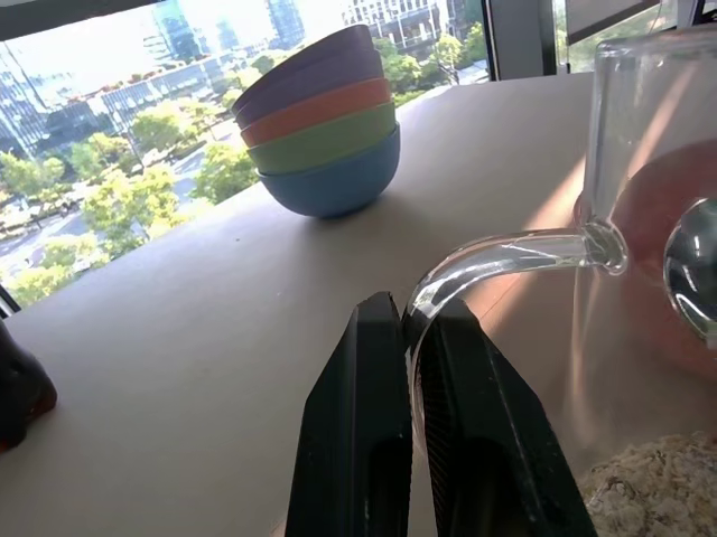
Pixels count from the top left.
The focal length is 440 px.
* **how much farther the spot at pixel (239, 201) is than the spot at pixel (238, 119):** 155 millimetres.
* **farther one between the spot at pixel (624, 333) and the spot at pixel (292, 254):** The spot at pixel (292, 254).
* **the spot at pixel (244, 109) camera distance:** 332 millimetres.
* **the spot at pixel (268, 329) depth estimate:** 271 millimetres.
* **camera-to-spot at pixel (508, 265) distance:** 85 millimetres.
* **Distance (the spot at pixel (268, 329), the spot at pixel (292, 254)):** 94 millimetres.
